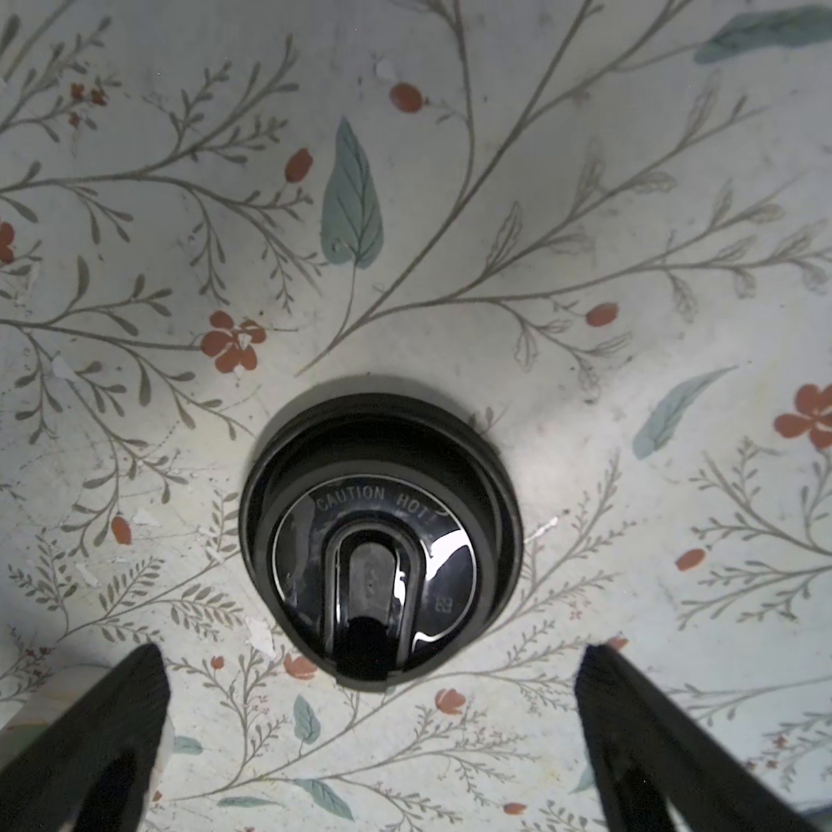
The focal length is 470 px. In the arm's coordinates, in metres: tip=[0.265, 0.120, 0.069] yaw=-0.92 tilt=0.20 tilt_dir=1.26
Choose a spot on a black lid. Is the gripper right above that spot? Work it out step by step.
Black lid: pixel (378, 539)
Spot straight below the gripper: (400, 553)
Error right in the image ≈ -0.006 m
Error up in the image ≈ 0.003 m
Image right, in the arm's axes = (cos(yaw), sin(yaw)) = (cos(-0.92), sin(-0.92)) = (0.606, -0.796)
Image up, in the arm's axes = (-sin(yaw), cos(yaw)) = (0.796, 0.606)
Move = error right · image right + error up · image up = -0.006 · (0.606, -0.796) + 0.003 · (0.796, 0.606) = (-0.001, 0.007) m
Target = tip + move = (0.265, 0.120) + (-0.001, 0.007) = (0.264, 0.127) m
Distance to move = √((-0.001)² + 0.007²) = 0.007 m
Lined up (within 0.02 m)? 0.007 < 0.02, so yes
